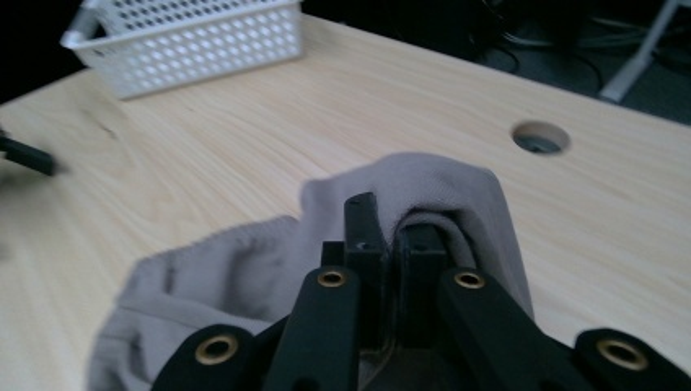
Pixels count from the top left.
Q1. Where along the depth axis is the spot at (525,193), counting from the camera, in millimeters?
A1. 279mm.

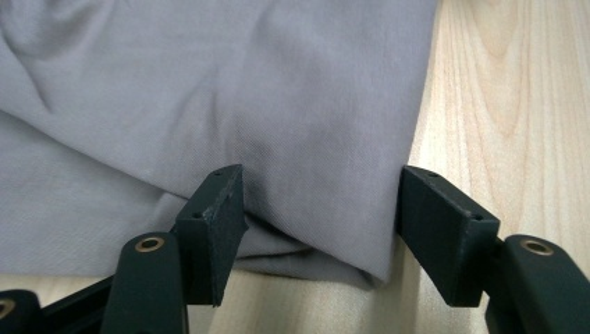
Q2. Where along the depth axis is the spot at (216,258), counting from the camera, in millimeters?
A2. 69mm.

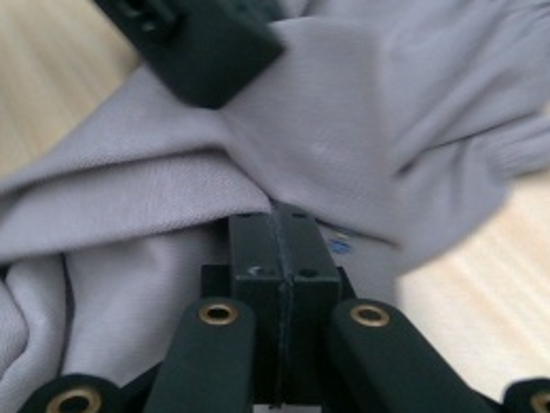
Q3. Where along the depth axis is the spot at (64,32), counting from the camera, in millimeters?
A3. 197mm.

